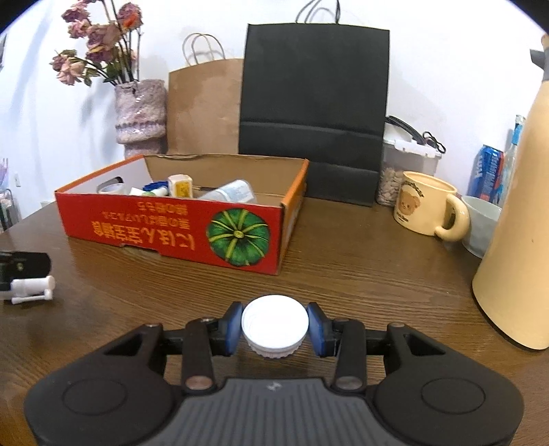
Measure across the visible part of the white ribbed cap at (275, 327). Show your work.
True span ≈ 3.4 cm
Endpoints: (275, 294), (275, 358)
Apparent span = 358 − 294 = 64 px
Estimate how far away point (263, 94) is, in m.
0.389
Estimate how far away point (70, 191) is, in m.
0.281
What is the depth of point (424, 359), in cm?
6.0
